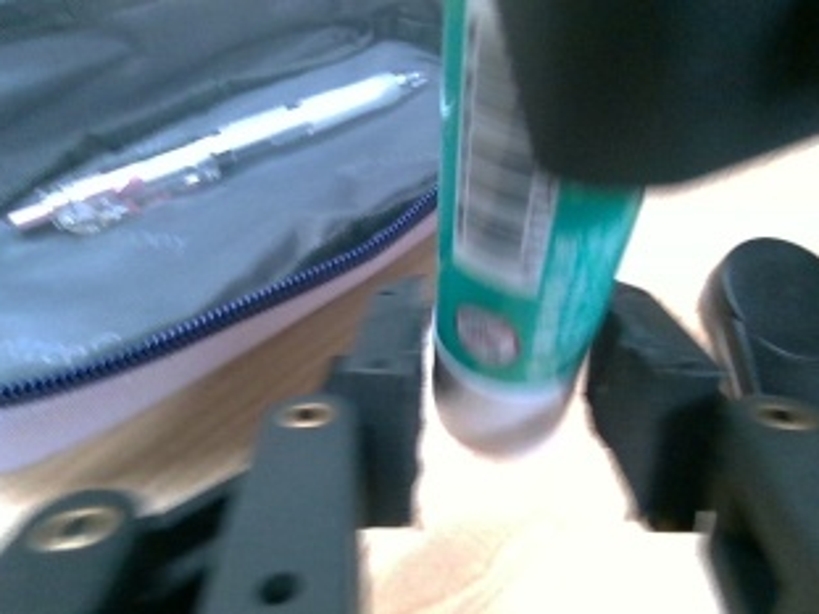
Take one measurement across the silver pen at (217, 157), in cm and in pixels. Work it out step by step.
Actual span ~ 14.5 cm
Edge pixels: (22, 228), (426, 82)
Apparent span = sqrt((426 - 22)**2 + (228 - 82)**2) = 430 px
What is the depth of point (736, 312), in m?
0.18
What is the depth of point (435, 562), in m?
0.14
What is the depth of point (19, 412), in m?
0.10
